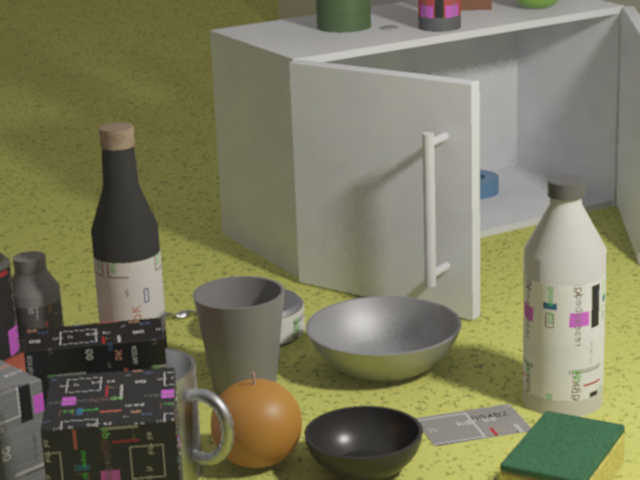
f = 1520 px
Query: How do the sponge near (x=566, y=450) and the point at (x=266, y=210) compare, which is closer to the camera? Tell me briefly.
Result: The sponge near (x=566, y=450), I think.
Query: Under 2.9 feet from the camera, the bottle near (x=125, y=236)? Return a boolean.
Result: False
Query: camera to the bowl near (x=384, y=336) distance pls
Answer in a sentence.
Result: It's roughly 4.7 feet from the lens.
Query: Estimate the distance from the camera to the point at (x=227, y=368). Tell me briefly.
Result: Approximately 4.3 feet.
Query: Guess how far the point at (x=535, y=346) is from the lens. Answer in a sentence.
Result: I'd estimate 4.2 feet.
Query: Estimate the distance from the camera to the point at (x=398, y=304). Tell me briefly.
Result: About 4.7 feet.
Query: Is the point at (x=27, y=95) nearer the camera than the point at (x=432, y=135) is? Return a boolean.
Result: False
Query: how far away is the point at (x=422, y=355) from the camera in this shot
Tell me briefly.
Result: About 4.3 feet from the camera.
